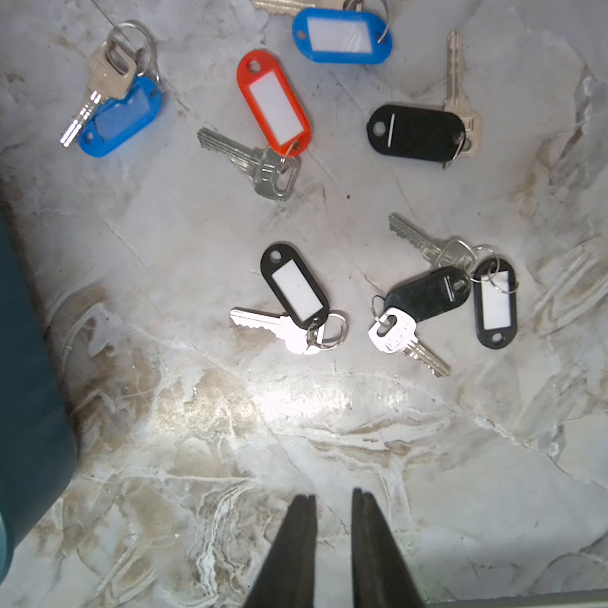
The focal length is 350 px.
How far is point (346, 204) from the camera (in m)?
0.186
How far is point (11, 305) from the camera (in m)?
0.173
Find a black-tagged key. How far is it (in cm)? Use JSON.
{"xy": [410, 133], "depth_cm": 17.5}
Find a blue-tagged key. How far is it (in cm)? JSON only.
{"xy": [120, 118], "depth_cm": 17.2}
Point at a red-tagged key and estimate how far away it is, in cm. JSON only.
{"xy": [264, 85], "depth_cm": 17.1}
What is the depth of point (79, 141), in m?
0.175
